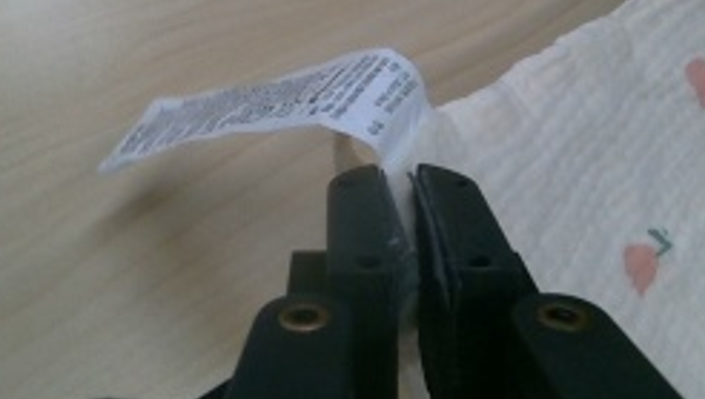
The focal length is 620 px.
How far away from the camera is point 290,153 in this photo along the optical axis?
198 millimetres

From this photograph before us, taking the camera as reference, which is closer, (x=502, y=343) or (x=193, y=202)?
(x=502, y=343)

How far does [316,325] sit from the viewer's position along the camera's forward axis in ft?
0.235

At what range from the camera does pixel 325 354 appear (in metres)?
0.066

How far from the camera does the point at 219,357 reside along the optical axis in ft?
0.516

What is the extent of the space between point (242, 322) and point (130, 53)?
102 millimetres

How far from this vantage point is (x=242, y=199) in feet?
0.604

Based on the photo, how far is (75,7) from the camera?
0.686 ft

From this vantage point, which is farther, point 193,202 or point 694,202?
point 694,202

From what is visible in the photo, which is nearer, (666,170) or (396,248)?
(396,248)

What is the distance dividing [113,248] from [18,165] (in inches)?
1.50

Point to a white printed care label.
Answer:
[267, 104]

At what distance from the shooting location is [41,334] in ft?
0.489

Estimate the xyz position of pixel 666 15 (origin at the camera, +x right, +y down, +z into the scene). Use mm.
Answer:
(106, -62, 209)

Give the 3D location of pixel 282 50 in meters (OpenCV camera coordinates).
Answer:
(-0.026, -0.054, 0.222)

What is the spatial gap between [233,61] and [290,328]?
16.0 centimetres

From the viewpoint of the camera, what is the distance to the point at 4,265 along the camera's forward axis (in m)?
0.156

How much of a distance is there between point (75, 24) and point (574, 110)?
0.163m
